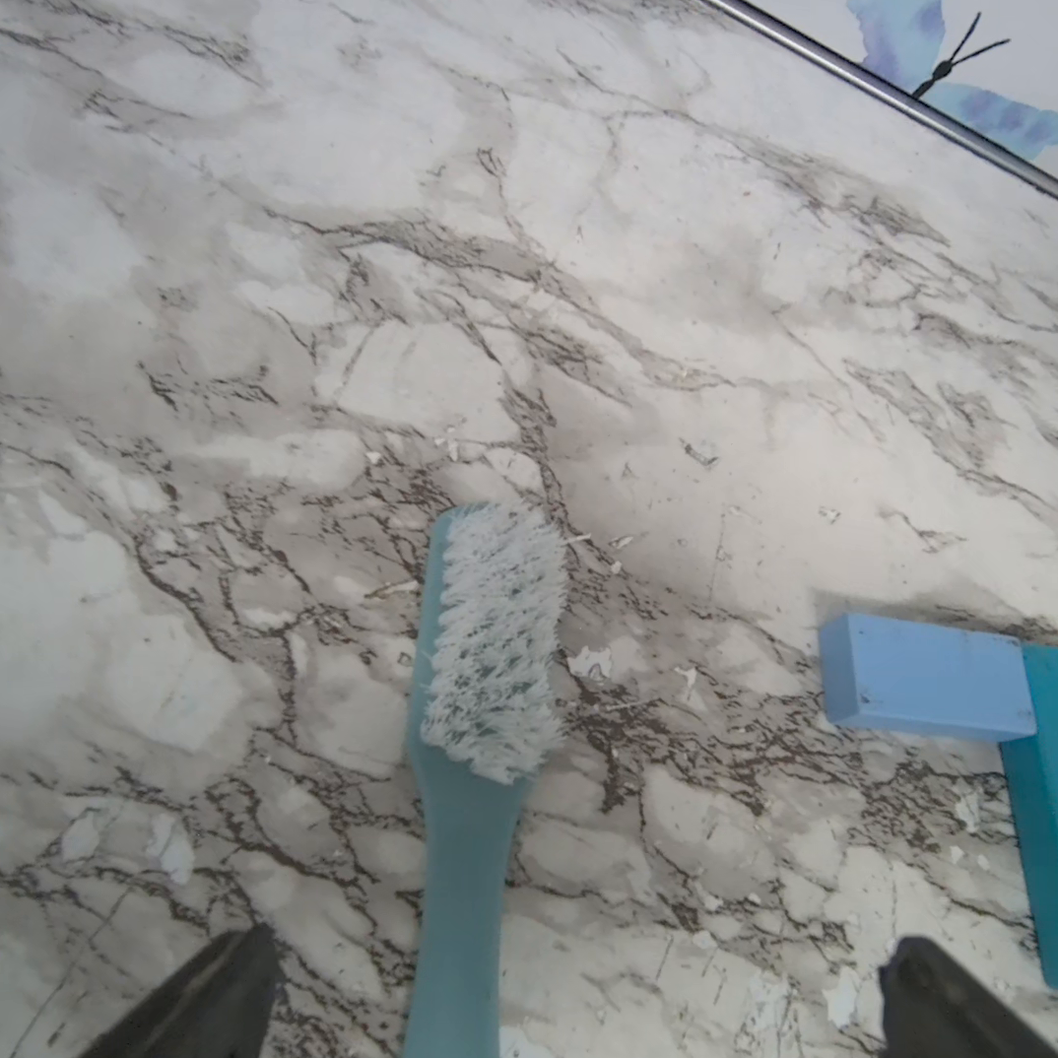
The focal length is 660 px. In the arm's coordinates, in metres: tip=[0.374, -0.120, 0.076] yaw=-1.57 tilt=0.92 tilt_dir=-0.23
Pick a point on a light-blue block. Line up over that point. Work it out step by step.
Light-blue block: at (923, 679)
Going straight down, the gripper lands at: (489, 938)
Gap right in the picture ≈ 0.122 m
Gap up in the picture ≈ 0.062 m
Picture right, in the arm's axes = (cos(yaw), sin(yaw)) = (cos(-1.57), sin(-1.57)) = (0.001, -1.000)
Picture up, in the arm's axes = (-sin(yaw), cos(yaw)) = (1.000, 0.001)
Move = gap right × picture right + gap up × picture up = 0.122 × (0.001, -1.000) + 0.062 × (1.000, 0.001) = (0.062, -0.122) m
Goal = tip + move = (0.374, -0.120) + (0.062, -0.122) = (0.436, -0.242) m
Length of the move = √(0.062² + (-0.122)²) = 0.137 m
Lined up to begin with (within 0.02 m)? 0.137 ≥ 0.02, so no
